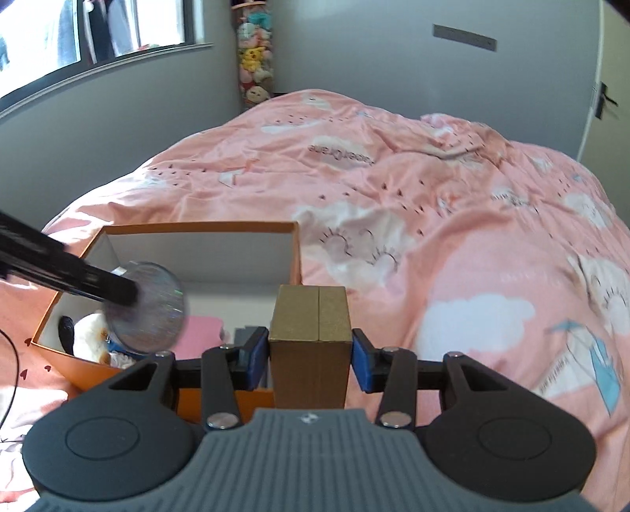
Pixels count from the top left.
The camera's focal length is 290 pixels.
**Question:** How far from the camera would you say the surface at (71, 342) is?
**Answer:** 26.0cm

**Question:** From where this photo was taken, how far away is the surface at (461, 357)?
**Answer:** 8.7cm

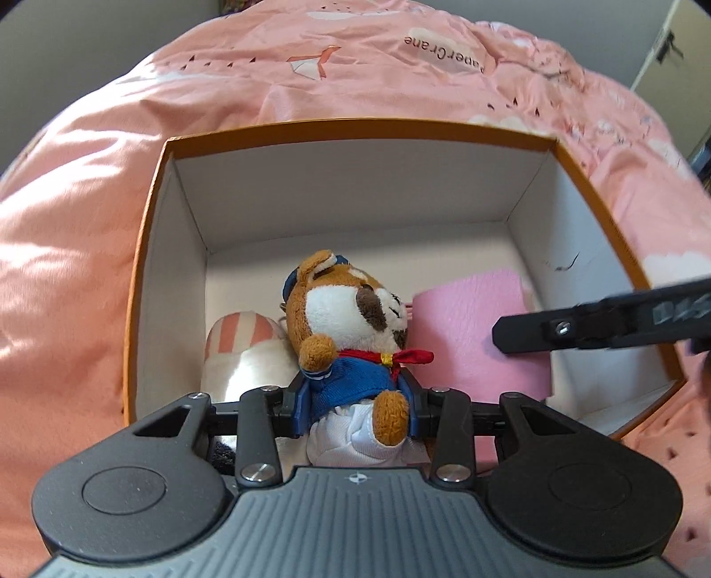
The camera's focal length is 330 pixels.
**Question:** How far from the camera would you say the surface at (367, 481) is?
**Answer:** 6.1cm

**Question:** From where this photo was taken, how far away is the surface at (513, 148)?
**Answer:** 21.5cm

